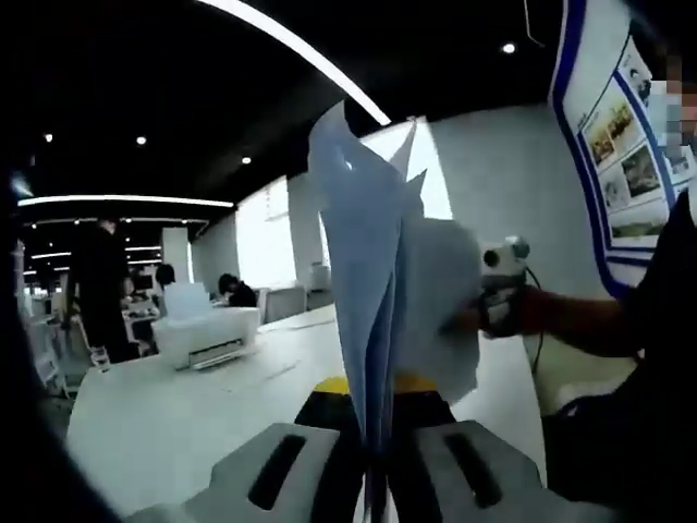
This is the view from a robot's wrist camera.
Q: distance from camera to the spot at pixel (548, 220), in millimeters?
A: Around 1751 mm.
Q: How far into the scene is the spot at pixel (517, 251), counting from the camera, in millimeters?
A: Roughly 277 mm from the viewpoint.
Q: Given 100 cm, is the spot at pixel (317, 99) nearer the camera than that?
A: no
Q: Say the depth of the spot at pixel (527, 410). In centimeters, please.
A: About 22.0 cm.
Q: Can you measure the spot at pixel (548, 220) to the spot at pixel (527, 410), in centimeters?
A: It comes to 227.2 cm.
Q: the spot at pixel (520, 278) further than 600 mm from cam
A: no
